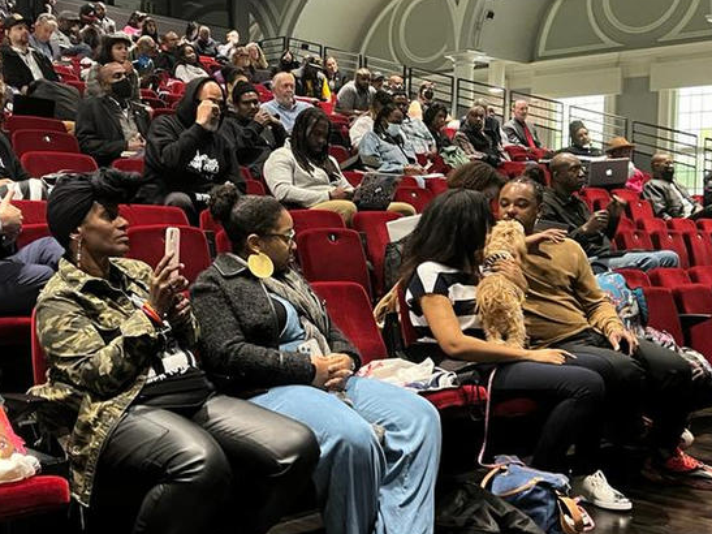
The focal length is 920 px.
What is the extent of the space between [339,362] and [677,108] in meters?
11.5

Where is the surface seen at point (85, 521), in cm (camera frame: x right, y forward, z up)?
(-60, 200, -56)

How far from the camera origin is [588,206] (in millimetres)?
5169

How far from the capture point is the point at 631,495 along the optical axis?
9.74 ft

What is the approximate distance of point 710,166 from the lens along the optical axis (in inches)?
452

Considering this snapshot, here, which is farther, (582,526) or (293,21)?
(293,21)

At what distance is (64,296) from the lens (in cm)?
187

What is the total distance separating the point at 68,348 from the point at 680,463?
7.06 feet

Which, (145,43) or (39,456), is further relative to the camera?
(145,43)

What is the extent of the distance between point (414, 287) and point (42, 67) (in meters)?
3.95

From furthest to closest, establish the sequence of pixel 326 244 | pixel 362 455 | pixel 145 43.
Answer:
pixel 145 43 → pixel 326 244 → pixel 362 455

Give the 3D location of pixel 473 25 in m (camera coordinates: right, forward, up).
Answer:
(1.55, 12.65, 3.24)

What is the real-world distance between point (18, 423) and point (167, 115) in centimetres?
211

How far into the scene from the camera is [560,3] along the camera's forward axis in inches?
533

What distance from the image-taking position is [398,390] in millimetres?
2351

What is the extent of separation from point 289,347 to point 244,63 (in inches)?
241

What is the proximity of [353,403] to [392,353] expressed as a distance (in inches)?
25.2

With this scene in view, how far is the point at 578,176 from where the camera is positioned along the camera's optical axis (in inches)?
176

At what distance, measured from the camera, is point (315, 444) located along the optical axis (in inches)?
76.9

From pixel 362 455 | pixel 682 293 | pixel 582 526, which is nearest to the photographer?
pixel 362 455

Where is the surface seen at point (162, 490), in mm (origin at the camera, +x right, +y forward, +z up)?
(-370, 1735, -426)

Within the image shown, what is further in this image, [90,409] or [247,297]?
[247,297]

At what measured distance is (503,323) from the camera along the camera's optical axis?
2.71m
